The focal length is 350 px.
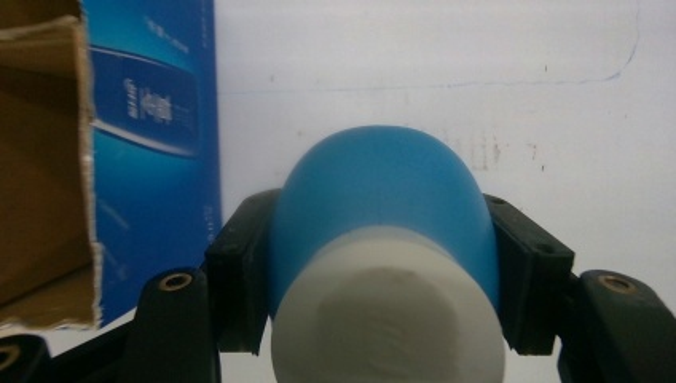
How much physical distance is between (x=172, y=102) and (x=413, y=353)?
0.774ft

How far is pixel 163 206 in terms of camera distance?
22.7 cm

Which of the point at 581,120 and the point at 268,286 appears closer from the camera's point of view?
the point at 268,286

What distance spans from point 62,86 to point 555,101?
1.320ft

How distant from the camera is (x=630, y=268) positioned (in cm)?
31.6

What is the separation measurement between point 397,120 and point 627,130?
0.677 feet

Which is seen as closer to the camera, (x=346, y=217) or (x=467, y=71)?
(x=346, y=217)

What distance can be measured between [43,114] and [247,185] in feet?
0.51

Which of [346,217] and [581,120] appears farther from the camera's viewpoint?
[581,120]

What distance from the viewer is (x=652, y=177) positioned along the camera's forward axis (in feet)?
1.02

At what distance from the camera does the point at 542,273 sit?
0.07 m

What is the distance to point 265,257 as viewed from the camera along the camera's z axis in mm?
85

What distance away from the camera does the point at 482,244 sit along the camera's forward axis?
0.08 m

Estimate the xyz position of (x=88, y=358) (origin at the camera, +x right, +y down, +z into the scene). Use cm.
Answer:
(-4.6, 3.1, 6.3)

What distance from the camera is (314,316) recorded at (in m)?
0.06

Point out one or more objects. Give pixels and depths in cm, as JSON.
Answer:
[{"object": "blue-and-white cup", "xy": [381, 238], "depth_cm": 6.4}]

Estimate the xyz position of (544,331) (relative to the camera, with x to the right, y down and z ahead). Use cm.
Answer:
(4.7, 3.1, 7.7)

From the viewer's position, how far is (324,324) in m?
0.06
